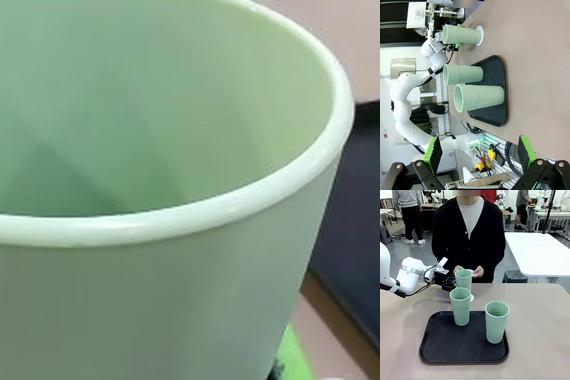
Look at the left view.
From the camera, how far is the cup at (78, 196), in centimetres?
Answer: About 13.3 cm.
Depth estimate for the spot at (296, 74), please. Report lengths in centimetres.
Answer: It's roughly 10.5 cm from the lens.
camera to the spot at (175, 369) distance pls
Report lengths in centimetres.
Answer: 8.2 cm from the camera.
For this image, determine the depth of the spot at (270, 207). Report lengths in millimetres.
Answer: Its depth is about 73 mm.
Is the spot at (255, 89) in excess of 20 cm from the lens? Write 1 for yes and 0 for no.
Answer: 0
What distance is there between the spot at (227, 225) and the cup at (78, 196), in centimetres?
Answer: It comes to 6.8 cm.
